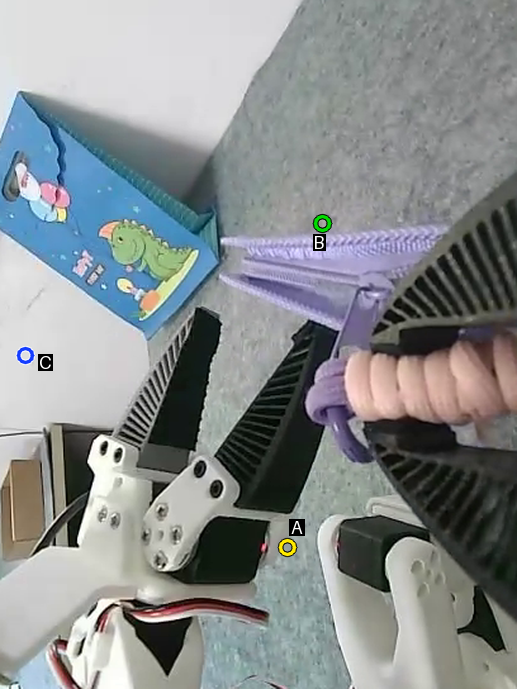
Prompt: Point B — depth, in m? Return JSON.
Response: {"answer_m": 0.505}

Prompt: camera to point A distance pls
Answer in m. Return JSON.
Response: {"answer_m": 0.515}

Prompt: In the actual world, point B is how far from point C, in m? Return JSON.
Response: {"answer_m": 0.749}

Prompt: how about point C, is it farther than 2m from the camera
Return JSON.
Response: {"answer": false}

